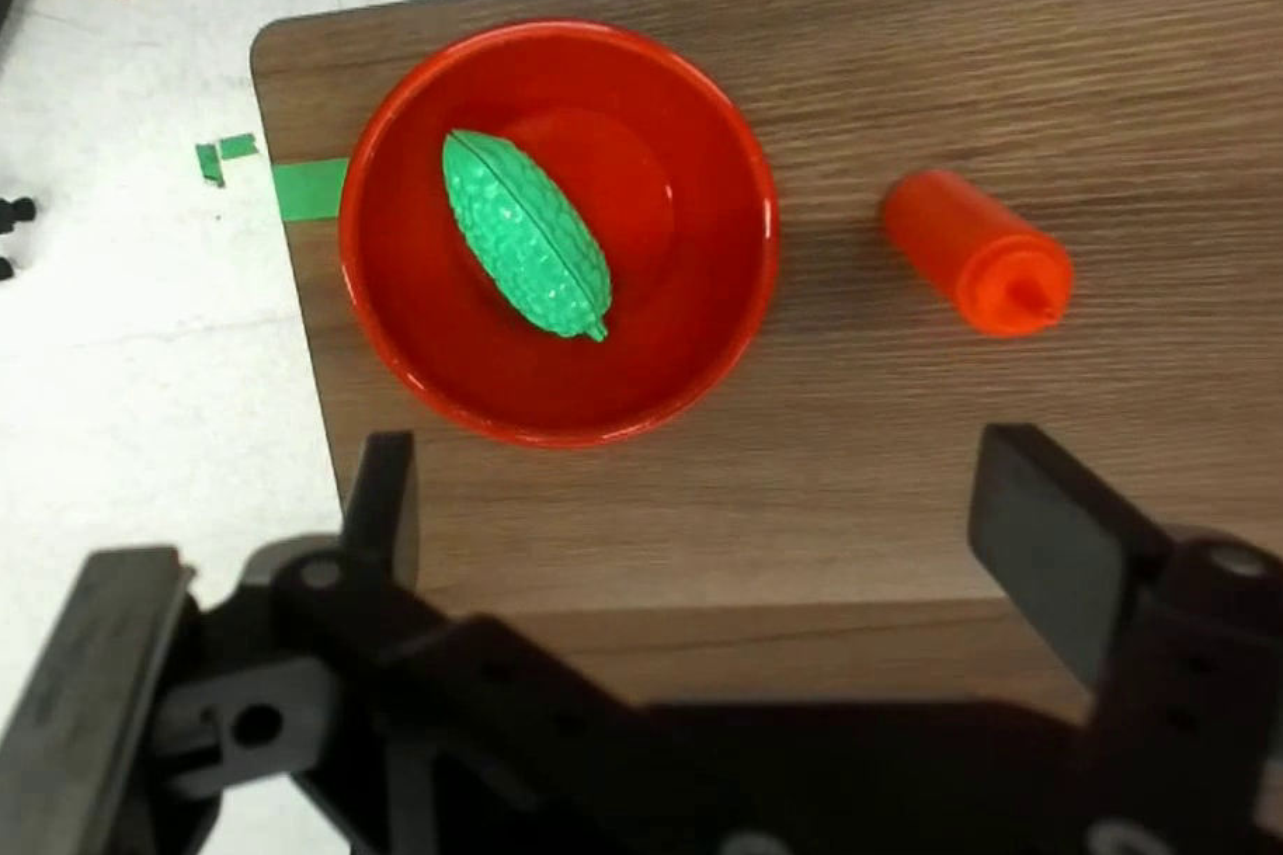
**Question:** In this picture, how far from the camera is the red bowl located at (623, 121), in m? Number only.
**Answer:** 0.397

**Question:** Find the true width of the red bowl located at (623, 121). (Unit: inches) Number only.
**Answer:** 6.1

